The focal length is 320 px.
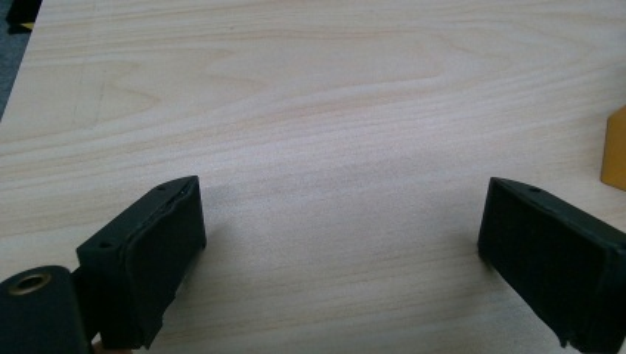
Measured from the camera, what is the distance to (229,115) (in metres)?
0.126

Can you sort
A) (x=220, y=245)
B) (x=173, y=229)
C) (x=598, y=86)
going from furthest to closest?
1. (x=598, y=86)
2. (x=220, y=245)
3. (x=173, y=229)

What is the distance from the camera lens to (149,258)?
0.066m

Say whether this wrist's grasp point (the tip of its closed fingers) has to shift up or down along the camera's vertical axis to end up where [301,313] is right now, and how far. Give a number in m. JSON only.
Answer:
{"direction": "down", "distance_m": 0.032}

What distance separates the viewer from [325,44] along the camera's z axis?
0.470ft

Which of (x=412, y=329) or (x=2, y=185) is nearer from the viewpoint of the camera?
(x=412, y=329)

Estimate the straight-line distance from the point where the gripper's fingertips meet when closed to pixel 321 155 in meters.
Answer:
0.017

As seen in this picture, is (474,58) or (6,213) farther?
(474,58)

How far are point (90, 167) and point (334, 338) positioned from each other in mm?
104

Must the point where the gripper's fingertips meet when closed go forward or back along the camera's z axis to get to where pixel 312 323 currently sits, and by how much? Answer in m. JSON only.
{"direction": "back", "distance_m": 0.021}

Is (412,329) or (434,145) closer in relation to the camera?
(412,329)

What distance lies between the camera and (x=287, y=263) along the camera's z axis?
100 millimetres

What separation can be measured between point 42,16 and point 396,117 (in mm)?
177

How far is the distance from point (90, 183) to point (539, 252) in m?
0.137

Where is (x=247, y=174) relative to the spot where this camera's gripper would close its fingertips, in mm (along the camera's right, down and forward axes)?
(-33, -8, 1)

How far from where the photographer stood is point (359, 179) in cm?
11.3

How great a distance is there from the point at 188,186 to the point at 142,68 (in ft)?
0.281

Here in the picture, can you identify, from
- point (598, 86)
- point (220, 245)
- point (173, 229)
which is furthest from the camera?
point (598, 86)

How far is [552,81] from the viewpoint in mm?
131

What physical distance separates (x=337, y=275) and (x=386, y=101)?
0.071m

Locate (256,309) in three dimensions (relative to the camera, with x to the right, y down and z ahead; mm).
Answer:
(-17, 39, 94)

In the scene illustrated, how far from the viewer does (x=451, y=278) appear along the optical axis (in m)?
0.097

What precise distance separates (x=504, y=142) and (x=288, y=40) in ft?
0.326

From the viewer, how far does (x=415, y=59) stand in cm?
13.8

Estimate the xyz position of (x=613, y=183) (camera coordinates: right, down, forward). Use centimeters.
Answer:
(10.2, 0.2, 10.8)

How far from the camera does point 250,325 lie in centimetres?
9.2

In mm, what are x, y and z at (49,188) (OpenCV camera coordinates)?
(-94, 4, 114)
